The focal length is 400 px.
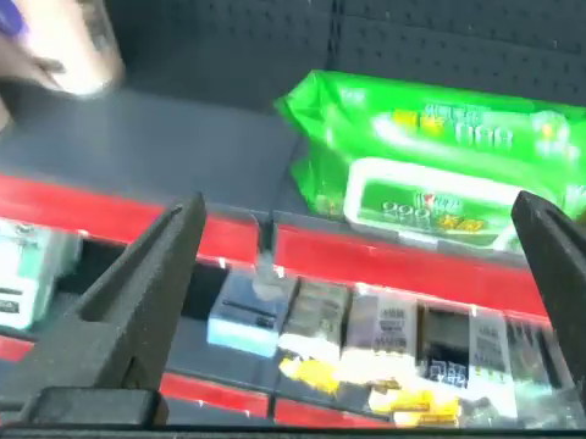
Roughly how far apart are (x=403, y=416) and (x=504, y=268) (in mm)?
396

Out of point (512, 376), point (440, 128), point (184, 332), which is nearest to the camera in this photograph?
point (440, 128)

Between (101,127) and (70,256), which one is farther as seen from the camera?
(70,256)

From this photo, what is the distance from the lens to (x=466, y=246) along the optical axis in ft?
0.937

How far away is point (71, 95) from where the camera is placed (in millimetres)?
429

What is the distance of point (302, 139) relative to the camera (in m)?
0.389

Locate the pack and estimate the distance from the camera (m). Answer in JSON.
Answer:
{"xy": [462, 165], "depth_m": 0.231}

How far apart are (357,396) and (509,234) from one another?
1.498 feet

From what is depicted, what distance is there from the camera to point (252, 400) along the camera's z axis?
64.2cm

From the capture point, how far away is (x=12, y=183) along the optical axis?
354 millimetres

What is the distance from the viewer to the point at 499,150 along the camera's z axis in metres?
0.231

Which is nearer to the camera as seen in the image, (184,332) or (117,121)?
(117,121)

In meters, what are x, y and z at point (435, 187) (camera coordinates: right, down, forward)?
(0.086, -0.020, 0.240)

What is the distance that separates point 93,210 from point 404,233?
25.3 centimetres

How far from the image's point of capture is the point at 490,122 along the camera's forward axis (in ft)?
0.811

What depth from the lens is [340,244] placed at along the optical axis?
0.306 metres

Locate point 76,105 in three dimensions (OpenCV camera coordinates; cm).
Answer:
(-21.4, -11.3, 41.9)

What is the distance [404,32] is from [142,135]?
0.316 metres
